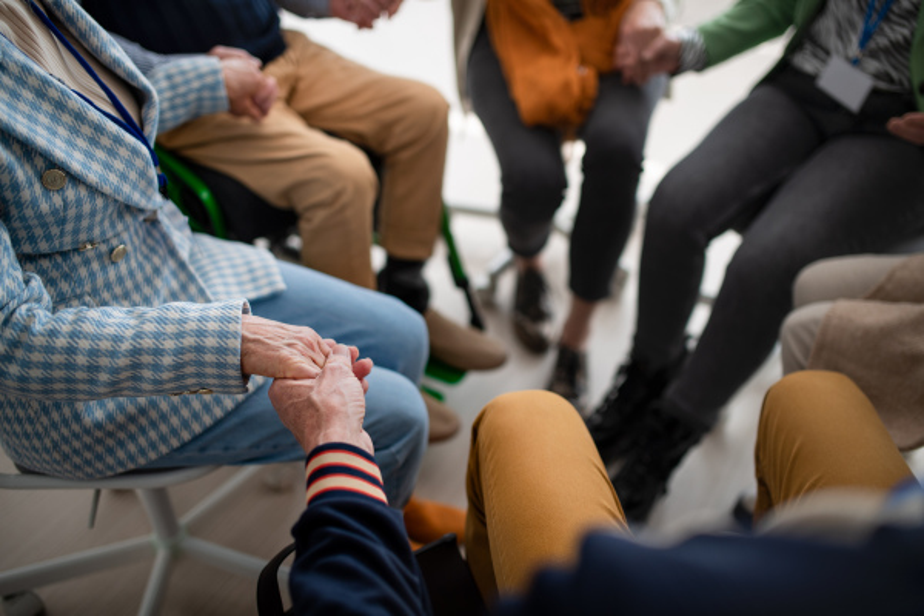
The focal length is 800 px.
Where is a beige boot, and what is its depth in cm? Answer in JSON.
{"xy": [462, 344], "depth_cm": 164.9}
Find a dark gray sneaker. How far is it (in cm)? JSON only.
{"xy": [532, 311], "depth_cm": 186.3}
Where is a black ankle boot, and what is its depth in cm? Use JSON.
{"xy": [655, 458], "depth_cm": 148.9}
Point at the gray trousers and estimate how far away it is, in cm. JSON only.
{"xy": [549, 168], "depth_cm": 155.9}
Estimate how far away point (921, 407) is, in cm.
107.6
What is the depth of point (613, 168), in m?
1.520
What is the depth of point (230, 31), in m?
1.407
